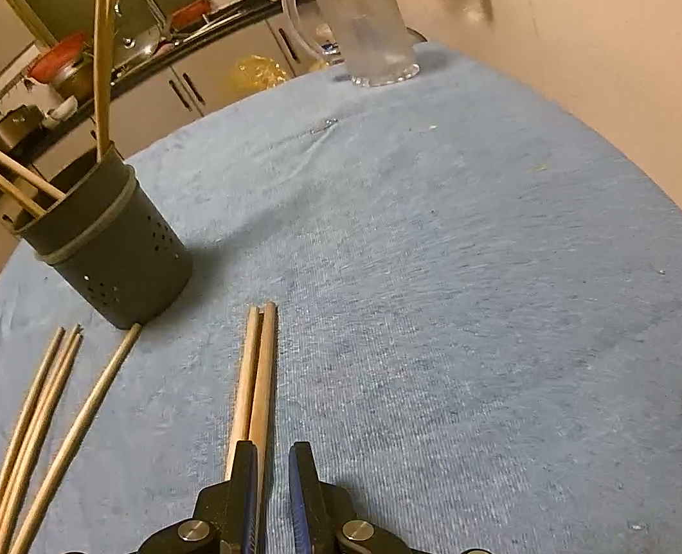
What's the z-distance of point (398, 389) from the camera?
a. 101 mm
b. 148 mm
b. 148 mm
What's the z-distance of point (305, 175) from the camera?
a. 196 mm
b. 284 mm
b. 284 mm
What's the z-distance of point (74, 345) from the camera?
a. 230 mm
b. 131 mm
a. 230 mm
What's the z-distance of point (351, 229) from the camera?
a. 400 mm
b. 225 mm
b. 225 mm
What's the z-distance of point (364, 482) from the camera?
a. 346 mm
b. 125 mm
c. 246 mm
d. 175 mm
b. 125 mm
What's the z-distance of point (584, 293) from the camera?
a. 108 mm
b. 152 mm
b. 152 mm
